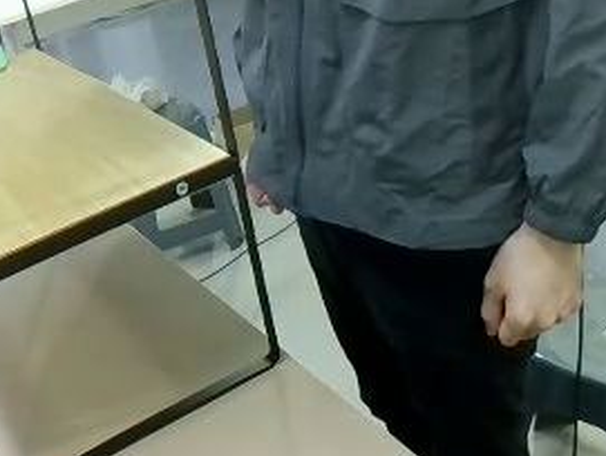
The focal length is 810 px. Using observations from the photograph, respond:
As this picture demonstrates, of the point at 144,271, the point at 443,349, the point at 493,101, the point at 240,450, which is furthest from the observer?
the point at 443,349

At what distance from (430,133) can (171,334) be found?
0.859ft

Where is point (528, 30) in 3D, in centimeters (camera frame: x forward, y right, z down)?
(59.3, 17.4, -15.3)

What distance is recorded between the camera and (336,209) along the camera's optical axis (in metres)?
0.756

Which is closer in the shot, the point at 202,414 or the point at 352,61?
the point at 202,414

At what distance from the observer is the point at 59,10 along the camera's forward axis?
69.89 inches

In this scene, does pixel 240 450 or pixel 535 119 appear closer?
pixel 240 450

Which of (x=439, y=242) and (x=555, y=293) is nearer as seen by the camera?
(x=555, y=293)

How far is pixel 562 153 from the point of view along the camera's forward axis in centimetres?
53.8

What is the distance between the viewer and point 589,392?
1113mm

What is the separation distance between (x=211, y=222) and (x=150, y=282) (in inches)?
69.63

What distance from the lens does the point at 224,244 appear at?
97.70 inches

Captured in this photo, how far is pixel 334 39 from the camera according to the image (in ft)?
2.203

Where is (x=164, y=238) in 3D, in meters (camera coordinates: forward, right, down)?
(2.360, -0.409, 0.028)

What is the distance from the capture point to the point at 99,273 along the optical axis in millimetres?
695

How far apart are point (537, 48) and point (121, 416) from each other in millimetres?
408

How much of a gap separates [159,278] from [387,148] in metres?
0.222

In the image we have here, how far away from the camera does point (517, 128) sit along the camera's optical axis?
638 millimetres

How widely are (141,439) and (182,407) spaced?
3.5 cm

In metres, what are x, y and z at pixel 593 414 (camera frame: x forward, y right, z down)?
(1.127, 0.436, 0.273)

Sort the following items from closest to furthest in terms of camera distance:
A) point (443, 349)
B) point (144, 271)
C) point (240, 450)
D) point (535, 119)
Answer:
point (240, 450)
point (535, 119)
point (144, 271)
point (443, 349)

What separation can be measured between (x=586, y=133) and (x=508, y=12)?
0.121 meters

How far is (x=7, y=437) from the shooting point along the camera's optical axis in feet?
1.716
